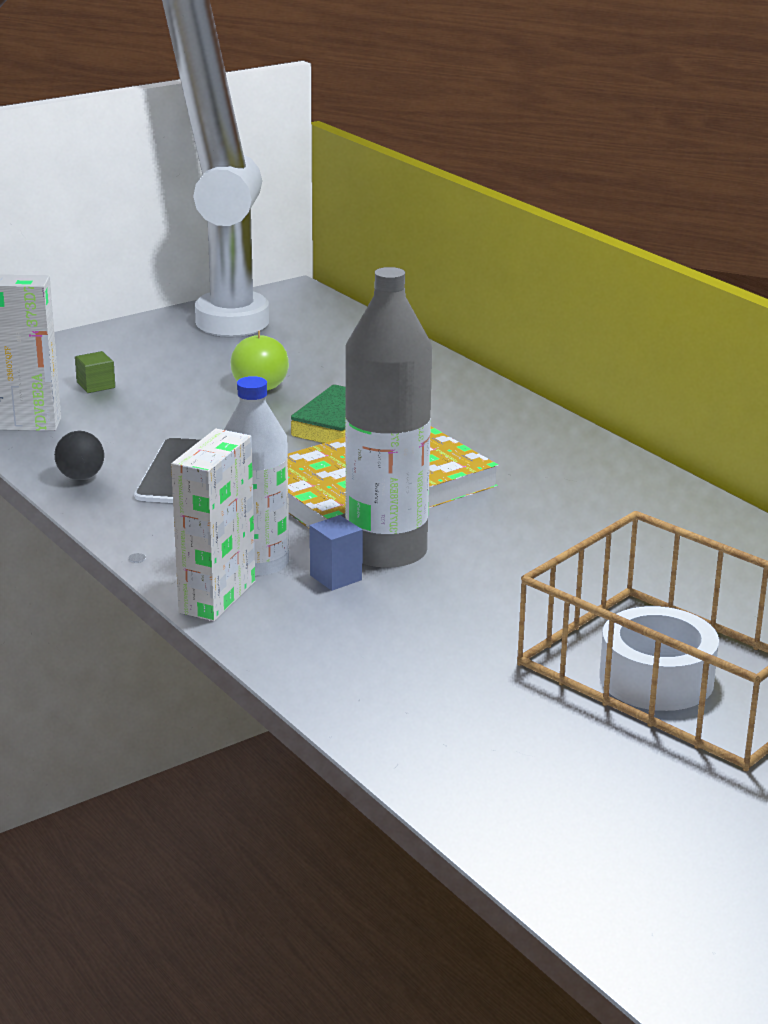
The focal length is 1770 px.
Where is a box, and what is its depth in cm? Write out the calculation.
Location: (213, 523)
Edge pixels: (210, 433), (215, 619)
Size in pixels = sqrt((215 - 210)**2 + (619 - 433)**2) = 186 px
Physical size ~ 18.5 cm
Depth = focal length * physical size / size in pixels = 1770 * 18.5 / 186 = 176.0 cm
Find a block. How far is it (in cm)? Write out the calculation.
Location: (95, 372)
Edge pixels: (92, 353), (97, 391)
Size in pixels = sqrt((97 - 92)**2 + (391 - 353)**2) = 38 px
Physical size ~ 5.1 cm
Depth = focal length * physical size / size in pixels = 1770 * 5.1 / 38 = 237.6 cm
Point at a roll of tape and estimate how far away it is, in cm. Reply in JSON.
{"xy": [671, 671], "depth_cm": 160.8}
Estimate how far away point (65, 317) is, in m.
2.45
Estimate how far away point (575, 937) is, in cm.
135.0
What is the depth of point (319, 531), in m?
1.81
